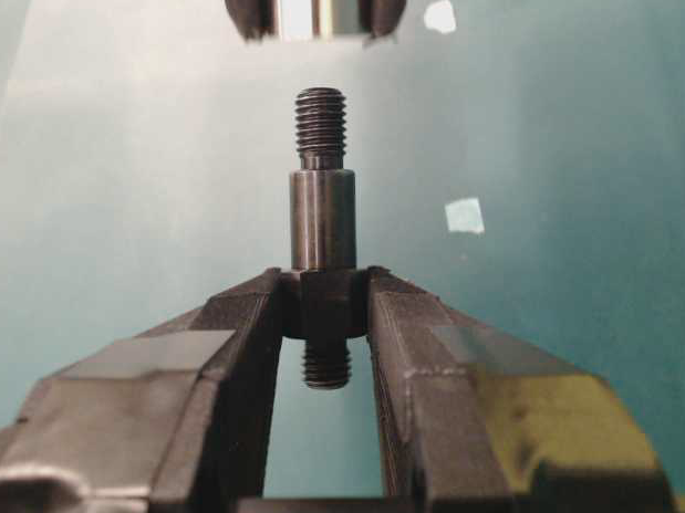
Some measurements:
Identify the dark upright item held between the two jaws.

It is a metal stud with threads at both ends.

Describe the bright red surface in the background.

It's teal, not red.

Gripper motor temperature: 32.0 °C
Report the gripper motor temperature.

32.0 °C

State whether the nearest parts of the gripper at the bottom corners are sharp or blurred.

Blurred.

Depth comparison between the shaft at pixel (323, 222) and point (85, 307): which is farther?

point (85, 307)

